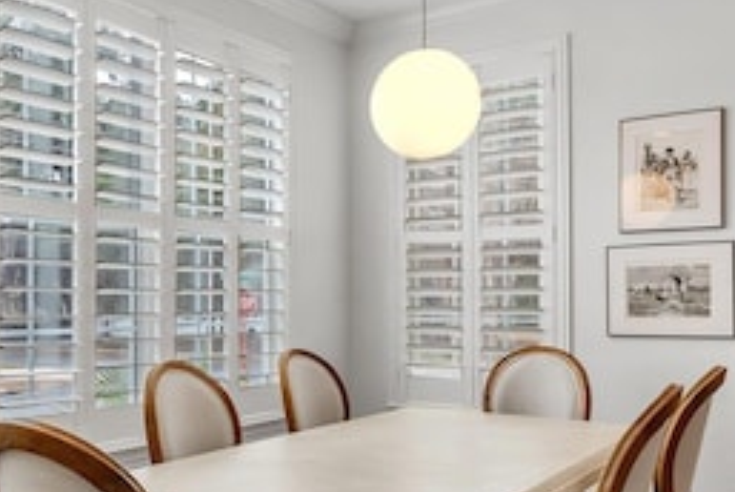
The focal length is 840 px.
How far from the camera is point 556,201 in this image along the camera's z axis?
408 cm

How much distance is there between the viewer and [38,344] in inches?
108

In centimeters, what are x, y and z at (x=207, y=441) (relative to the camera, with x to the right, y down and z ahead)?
(-50, 61, 252)

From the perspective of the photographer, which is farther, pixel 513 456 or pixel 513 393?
pixel 513 393

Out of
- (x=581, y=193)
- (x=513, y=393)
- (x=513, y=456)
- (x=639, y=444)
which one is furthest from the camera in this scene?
(x=581, y=193)

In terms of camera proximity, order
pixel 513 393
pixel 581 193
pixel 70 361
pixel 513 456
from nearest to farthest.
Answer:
pixel 513 456, pixel 70 361, pixel 513 393, pixel 581 193

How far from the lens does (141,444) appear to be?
122 inches

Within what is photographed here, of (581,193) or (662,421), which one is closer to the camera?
(662,421)

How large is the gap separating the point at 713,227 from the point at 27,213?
9.08 ft

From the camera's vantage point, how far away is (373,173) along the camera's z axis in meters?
4.62

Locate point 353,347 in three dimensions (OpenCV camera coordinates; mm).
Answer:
(-100, 569, 4602)

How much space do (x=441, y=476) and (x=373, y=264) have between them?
2.56 m

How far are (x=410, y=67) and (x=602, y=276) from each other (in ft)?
5.72

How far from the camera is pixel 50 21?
290cm

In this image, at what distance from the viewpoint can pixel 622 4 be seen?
4023 mm

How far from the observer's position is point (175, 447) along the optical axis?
2.41m

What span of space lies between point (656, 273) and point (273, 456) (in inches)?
86.7

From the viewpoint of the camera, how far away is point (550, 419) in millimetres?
3133

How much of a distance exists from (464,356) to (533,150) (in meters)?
1.04

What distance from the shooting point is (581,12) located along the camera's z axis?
4109 mm

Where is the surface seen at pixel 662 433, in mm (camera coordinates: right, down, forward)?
(648, 431, 1977)

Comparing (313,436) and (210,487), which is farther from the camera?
(313,436)

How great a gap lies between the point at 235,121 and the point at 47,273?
1310 mm
